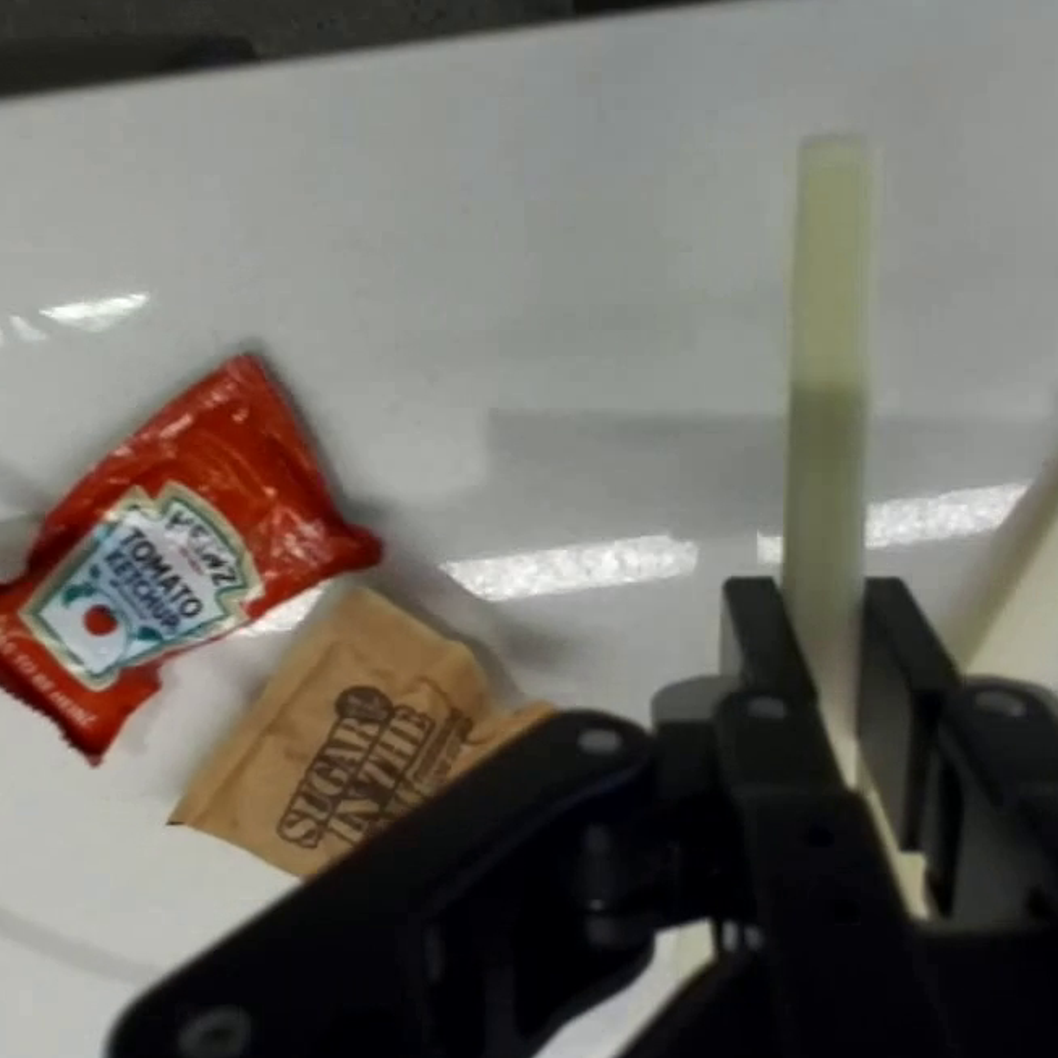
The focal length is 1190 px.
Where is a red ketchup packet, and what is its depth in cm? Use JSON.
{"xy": [194, 533], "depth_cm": 18.6}
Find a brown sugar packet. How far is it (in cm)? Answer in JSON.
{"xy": [376, 719], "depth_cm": 19.9}
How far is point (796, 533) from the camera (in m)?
0.19
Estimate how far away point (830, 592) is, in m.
0.19
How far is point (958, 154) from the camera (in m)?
0.18
